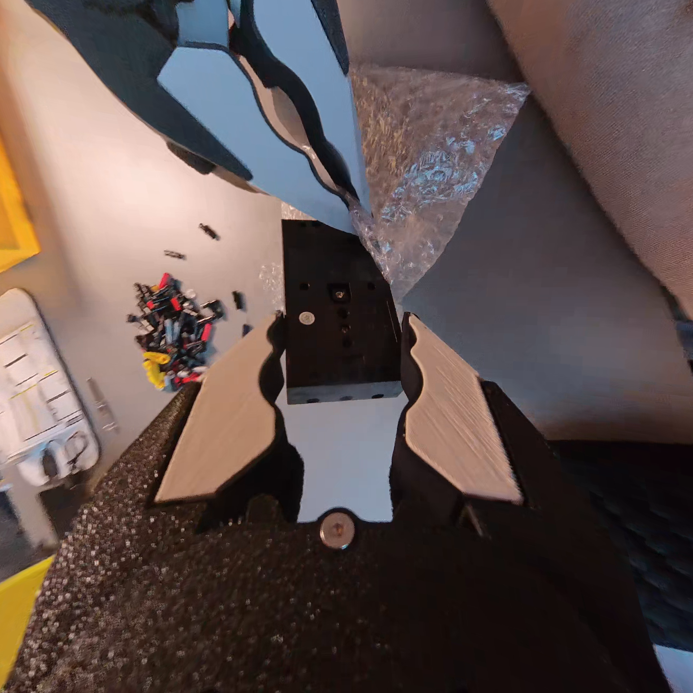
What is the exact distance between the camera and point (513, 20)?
14.2cm

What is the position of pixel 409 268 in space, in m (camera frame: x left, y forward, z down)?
(-0.035, 0.159, -0.043)

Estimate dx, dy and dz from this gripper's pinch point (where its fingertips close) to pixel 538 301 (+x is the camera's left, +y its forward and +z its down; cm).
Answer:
(-12.3, 3.3, -1.5)

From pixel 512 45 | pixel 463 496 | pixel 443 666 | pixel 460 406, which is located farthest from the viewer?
pixel 512 45

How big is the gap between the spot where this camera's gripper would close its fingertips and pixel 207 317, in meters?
0.166

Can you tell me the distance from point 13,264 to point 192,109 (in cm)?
38.8

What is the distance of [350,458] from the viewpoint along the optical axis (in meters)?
0.247

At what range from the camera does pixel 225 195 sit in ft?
0.787

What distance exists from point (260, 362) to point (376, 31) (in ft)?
0.753

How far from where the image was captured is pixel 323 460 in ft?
0.836

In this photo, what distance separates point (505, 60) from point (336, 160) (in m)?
0.127

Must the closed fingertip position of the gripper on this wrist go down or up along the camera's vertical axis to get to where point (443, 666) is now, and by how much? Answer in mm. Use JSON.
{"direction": "down", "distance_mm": 57}

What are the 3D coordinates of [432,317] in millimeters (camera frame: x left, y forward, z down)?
(-62, 208, -20)

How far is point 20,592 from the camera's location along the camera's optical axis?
1.195ft

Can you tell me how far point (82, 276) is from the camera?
305mm

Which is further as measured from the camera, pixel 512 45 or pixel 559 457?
pixel 559 457

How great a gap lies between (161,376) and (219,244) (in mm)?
143

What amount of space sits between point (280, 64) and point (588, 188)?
0.175 meters

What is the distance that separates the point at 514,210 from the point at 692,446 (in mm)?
175

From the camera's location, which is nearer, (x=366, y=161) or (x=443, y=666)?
(x=443, y=666)

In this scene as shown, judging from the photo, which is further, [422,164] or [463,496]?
[422,164]

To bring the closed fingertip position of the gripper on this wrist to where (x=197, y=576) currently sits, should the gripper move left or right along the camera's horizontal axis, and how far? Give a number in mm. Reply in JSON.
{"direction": "left", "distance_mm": 24}

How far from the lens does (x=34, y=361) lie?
0.339m

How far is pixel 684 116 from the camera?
0.363 feet

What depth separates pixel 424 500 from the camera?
69 mm

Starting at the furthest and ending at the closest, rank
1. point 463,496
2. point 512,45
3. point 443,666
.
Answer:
1. point 512,45
2. point 463,496
3. point 443,666

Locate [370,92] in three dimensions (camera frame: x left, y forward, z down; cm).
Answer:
(-1.4, 16.9, -14.7)
